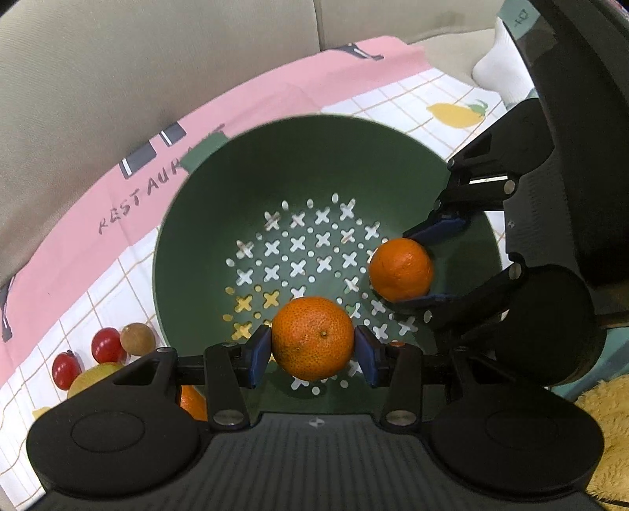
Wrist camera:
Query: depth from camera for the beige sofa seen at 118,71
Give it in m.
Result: Estimated at 0.208 m.
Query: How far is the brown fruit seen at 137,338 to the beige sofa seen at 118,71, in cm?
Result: They're about 27.1 cm apart.
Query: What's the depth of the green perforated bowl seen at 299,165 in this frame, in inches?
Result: I'd estimate 8.1 in.
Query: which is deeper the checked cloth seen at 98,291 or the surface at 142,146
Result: The surface at 142,146 is more distant.
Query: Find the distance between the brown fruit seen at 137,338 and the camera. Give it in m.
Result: The brown fruit seen at 137,338 sits about 0.184 m away.
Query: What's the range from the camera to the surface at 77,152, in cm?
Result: Approximately 23.1 cm.
